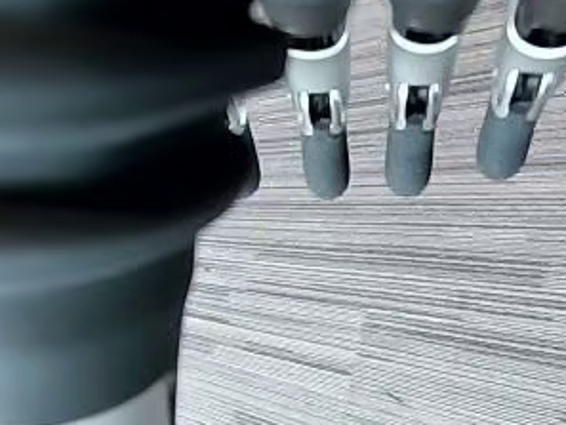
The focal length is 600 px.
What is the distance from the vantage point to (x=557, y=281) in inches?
27.13

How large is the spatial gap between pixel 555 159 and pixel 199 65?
2.552ft

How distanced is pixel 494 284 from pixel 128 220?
745 millimetres

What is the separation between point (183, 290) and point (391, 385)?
2.492 feet

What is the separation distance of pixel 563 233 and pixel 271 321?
448mm

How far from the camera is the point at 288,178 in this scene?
3.439 ft

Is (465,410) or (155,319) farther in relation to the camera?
(465,410)

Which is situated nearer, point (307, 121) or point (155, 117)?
point (155, 117)

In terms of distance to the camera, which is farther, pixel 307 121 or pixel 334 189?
pixel 334 189

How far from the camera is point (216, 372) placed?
0.987m

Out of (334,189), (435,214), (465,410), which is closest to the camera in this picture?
(334,189)

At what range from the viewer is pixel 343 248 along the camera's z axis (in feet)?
2.992

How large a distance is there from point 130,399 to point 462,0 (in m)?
0.086

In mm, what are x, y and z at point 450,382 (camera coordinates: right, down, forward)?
(210, 210, 721)

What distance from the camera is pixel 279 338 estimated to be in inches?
36.43

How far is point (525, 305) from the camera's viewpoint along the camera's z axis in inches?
27.59

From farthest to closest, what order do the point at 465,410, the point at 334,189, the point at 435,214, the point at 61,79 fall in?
the point at 435,214 > the point at 465,410 > the point at 334,189 > the point at 61,79

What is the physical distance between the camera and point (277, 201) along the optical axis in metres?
1.046

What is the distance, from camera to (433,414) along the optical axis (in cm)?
71.9

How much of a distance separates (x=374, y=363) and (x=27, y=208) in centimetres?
79.6

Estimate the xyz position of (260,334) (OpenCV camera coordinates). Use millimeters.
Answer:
(-35, 198, 956)

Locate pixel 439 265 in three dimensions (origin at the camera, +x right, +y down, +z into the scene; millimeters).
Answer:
(209, 72, 796)

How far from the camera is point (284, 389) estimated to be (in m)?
0.880
